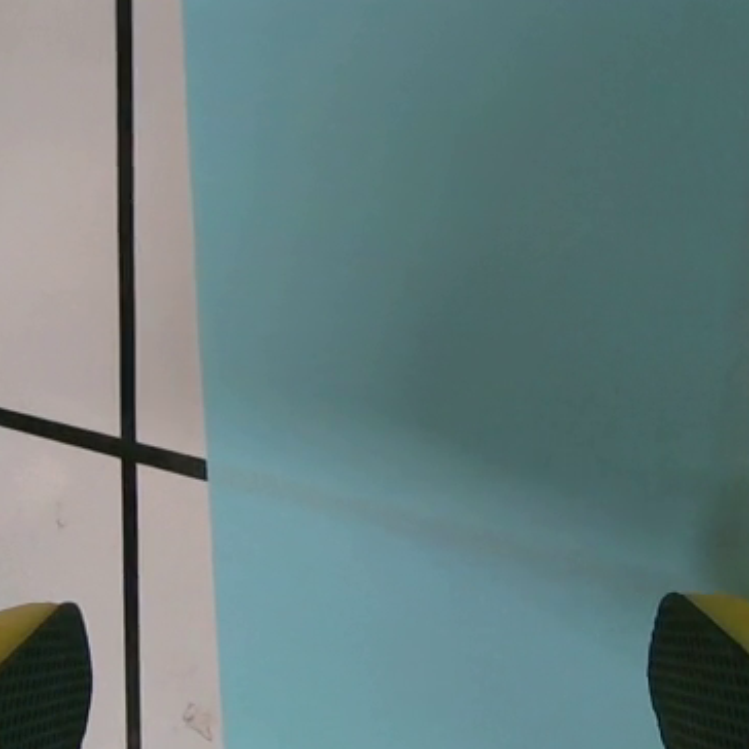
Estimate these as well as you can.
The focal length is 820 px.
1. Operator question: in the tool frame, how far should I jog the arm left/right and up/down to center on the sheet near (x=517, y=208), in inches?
It's 0.8in to the right and 1.6in up.
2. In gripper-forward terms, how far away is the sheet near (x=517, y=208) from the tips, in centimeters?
Approx. 3.6cm.
